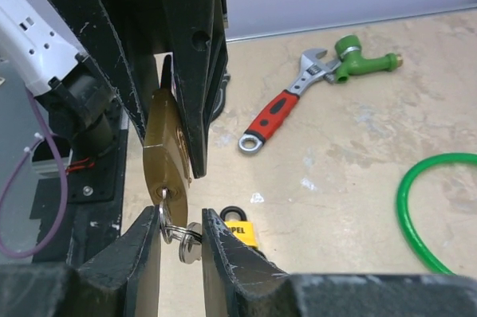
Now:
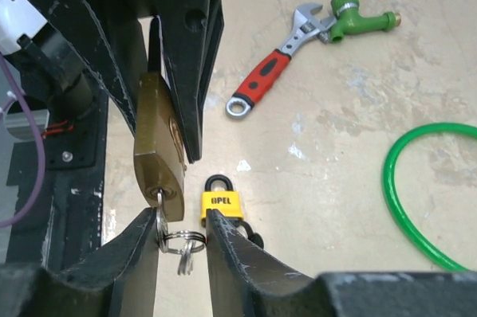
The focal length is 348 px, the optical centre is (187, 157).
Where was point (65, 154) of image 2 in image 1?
[85, 188]
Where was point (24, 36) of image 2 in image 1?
[54, 78]
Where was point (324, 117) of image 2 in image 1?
[334, 151]
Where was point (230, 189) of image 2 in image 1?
[244, 219]
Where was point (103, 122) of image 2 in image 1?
[122, 159]
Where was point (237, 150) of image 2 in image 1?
[250, 184]
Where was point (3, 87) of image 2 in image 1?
[32, 129]
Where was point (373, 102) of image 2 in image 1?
[382, 136]
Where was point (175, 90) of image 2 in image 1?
[183, 105]
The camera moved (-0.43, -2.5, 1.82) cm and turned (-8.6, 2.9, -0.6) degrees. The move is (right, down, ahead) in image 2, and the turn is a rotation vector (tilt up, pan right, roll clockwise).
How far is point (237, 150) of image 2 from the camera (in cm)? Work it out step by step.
Same point in image 1: (250, 184)
Lens distortion: small
With the camera's turn undone = (250, 184) rotated by (8.6, -2.9, 0.6) degrees = (232, 132)
Disparity in y = 132 - 150 = -18 px
Pixels from centre = 132 - 157 = -25 px
Depth = (focal length · move down - pixels from centre · move ahead) / disparity = (348 · (-2.5) - (-25) · 1.82) / (-18) = (-870 - (-45.5)) / (-18) = -824.5 / (-18) = 45.8 cm
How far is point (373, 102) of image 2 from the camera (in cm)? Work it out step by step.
Same point in image 1: (382, 136)
Lens distortion: small
With the camera's turn undone = (382, 136) rotated by (8.6, -2.9, 0.6) degrees = (364, 86)
Disparity in y = 86 - 102 = -16 px
Pixels from centre = 86 - 157 = -71 px
Depth = (focal length · move down - pixels from centre · move ahead) / disparity = (348 · (-2.5) - (-71) · 1.82) / (-16) = (-870 - (-129.22)) / (-16) = -740.78 / (-16) = 46.3 cm
